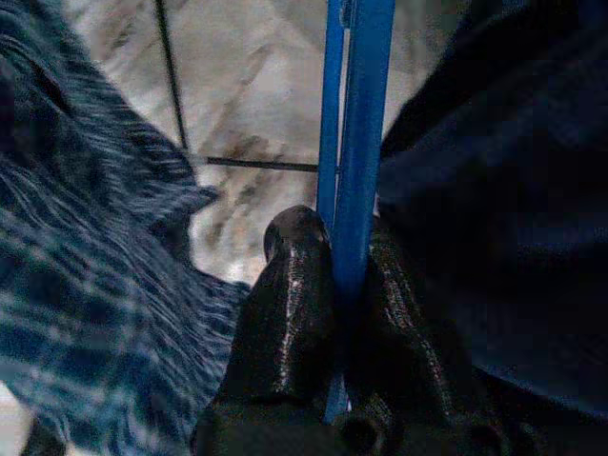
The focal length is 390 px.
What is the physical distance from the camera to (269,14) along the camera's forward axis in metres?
1.04

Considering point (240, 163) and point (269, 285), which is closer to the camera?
point (269, 285)

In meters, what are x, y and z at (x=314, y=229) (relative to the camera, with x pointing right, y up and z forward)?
(0.002, 0.000, 0.074)

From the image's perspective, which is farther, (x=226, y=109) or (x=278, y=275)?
(x=226, y=109)

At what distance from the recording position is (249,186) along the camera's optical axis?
88.7 centimetres

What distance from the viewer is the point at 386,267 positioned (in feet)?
0.22

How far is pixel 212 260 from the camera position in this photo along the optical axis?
829 millimetres

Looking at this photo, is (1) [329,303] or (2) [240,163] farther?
(2) [240,163]

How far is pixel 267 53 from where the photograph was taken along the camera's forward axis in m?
1.00

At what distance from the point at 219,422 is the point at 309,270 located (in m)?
0.03

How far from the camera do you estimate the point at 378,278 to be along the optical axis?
0.216ft

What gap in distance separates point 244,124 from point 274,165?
0.432ft

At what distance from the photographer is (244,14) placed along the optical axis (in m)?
1.04

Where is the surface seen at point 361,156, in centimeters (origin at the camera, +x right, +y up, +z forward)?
(0.9, 1.2, 6.2)

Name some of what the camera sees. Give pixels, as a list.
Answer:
- blue hanger (354, 142)

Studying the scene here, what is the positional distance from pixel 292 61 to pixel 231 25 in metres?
0.20

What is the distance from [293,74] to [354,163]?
99.7 centimetres

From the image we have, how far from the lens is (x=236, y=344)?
2.37 inches
